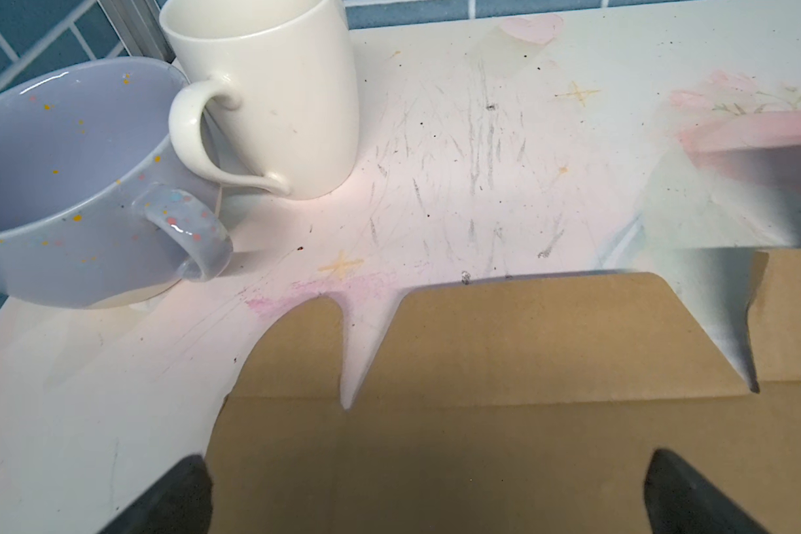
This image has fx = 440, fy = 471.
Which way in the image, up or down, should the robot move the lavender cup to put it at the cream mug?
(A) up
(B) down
(A)
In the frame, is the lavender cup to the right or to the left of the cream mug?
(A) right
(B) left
(B)
